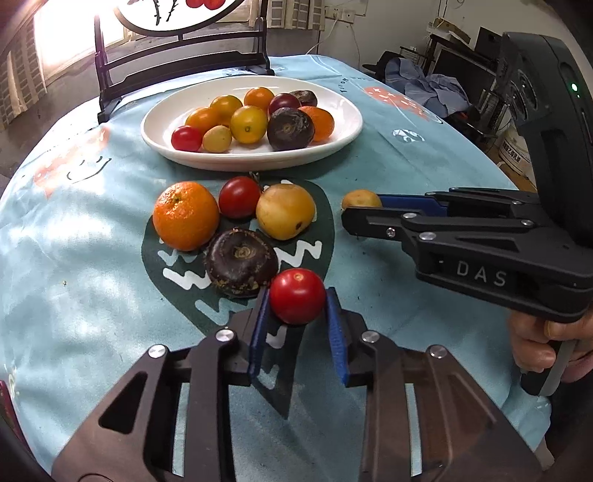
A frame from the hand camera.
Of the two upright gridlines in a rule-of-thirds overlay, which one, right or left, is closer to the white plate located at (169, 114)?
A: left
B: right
A
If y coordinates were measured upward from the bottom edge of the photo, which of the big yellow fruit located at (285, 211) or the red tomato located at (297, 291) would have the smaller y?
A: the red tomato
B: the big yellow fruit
A
